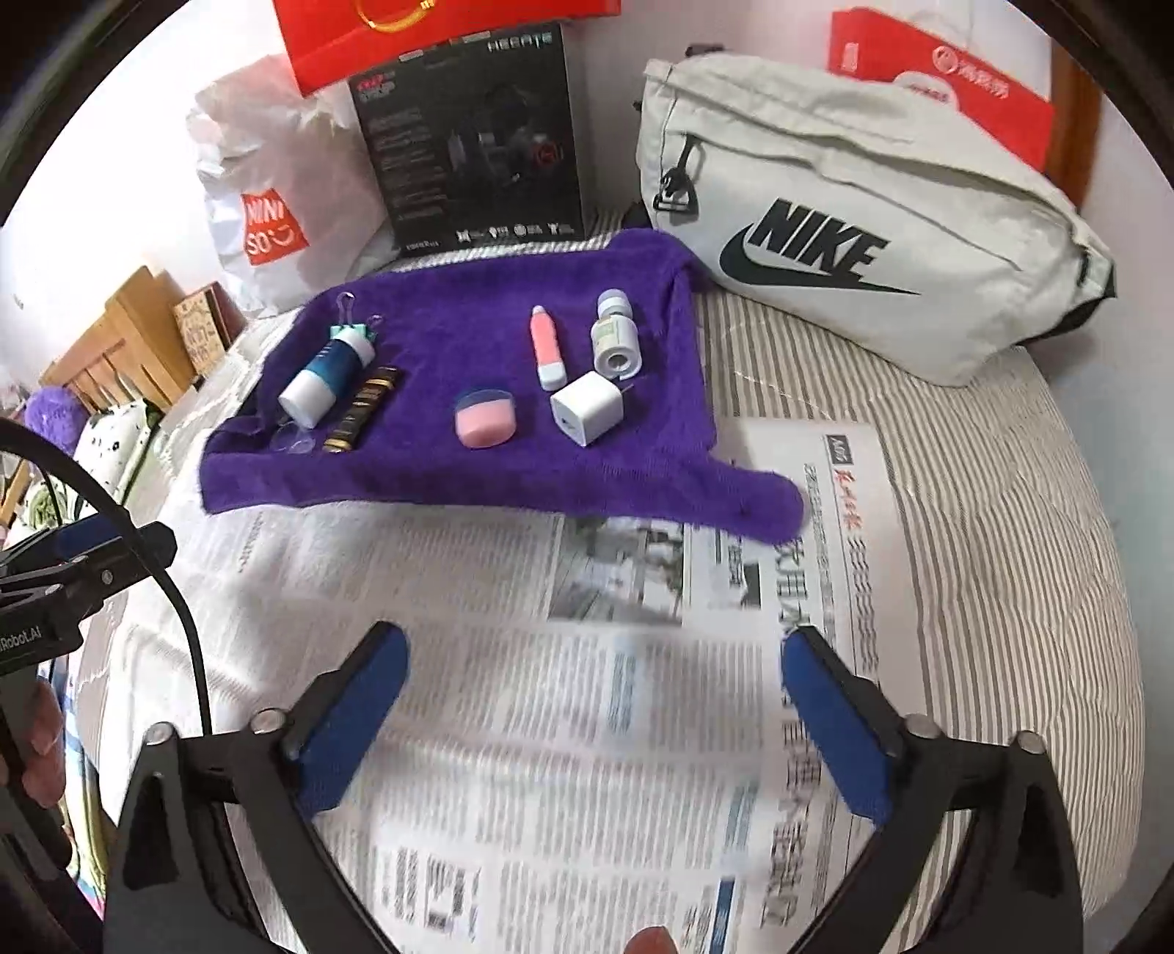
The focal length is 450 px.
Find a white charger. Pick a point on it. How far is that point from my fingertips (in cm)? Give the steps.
Where the fingertips would meet: at (599, 623), depth: about 12.9 cm
White charger: at (588, 405), depth: about 23.0 cm
Ahead = object depth - fingertip depth = 23.0 - 12.9 = 10.1 cm
Right of the fingertips: about -0.5 cm
Down from the fingertips: about -8.5 cm
Straight-line distance = sqrt(ahead^2 + right^2 + down^2) = sqrt(10.1^2 + (-0.5)^2 + (-8.5)^2) = 13.2 cm
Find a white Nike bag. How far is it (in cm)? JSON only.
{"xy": [853, 207], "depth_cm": 21.1}
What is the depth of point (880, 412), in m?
0.251
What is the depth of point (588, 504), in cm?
21.7
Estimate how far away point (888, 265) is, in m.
0.219
